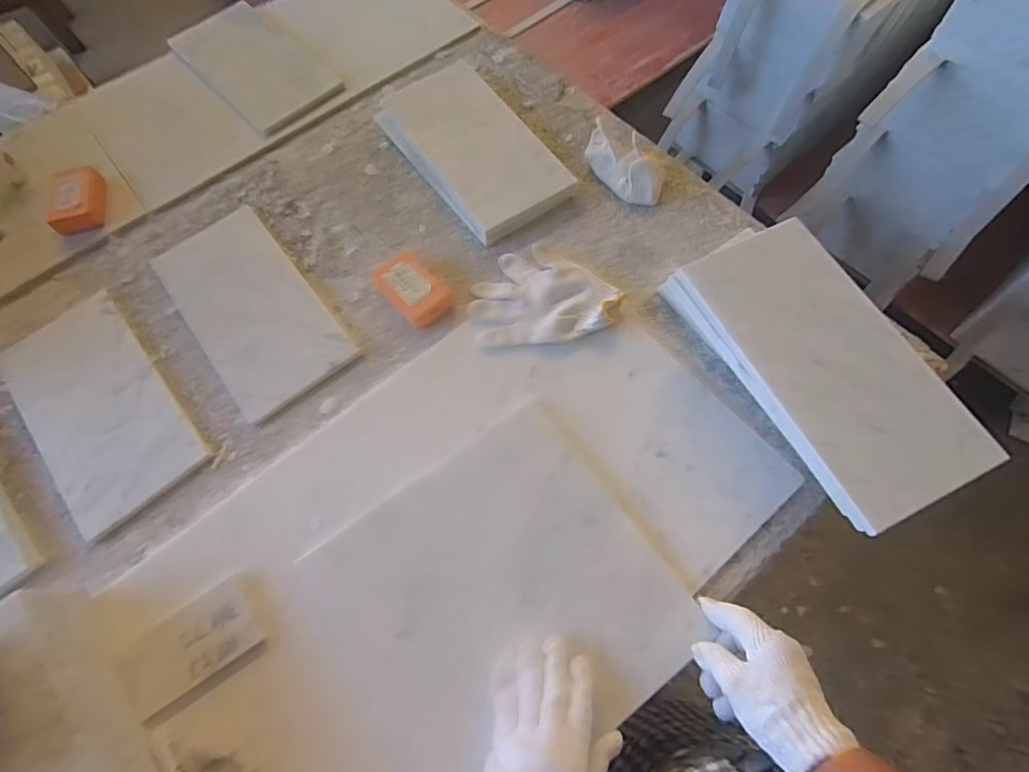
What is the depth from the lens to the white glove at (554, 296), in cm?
66.6
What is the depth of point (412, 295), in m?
0.66
